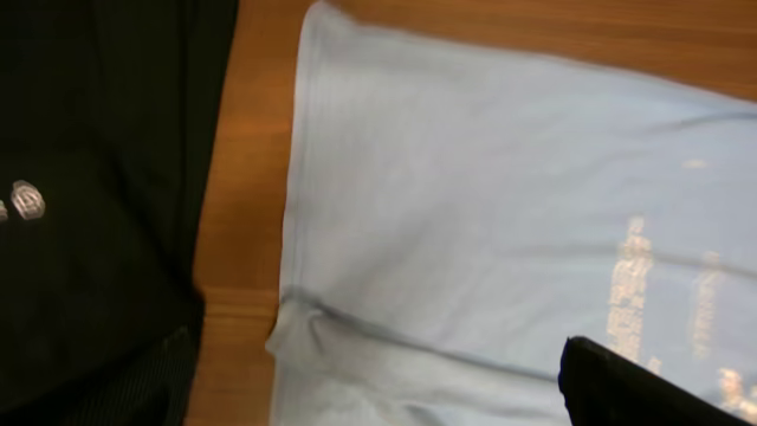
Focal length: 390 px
Move the jaws to point at the black garment at (x=114, y=63): how far each way in centimetres? A rough figure will do. Spell it out.
Answer:
eighteen centimetres left; five centimetres up
Along the gripper's pointing direction, would the black garment at (x=114, y=63) lie beyond a 10 centimetres advance? (yes/no)
Answer:
yes
